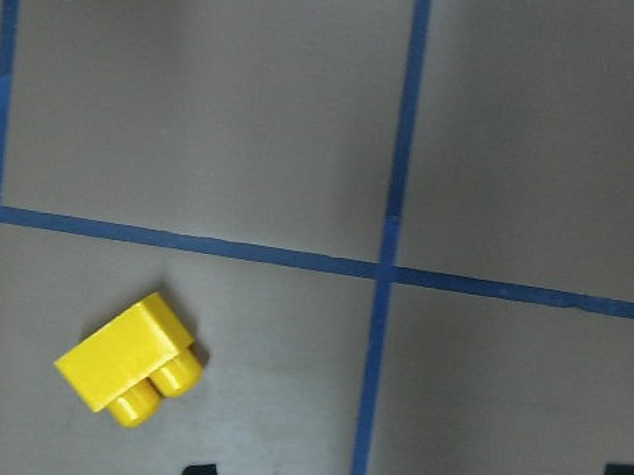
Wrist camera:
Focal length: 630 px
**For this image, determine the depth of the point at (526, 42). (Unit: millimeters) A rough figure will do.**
~372 millimeters

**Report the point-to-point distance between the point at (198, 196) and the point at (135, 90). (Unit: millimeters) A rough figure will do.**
~73 millimeters

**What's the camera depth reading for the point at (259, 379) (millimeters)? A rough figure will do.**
~393 millimeters

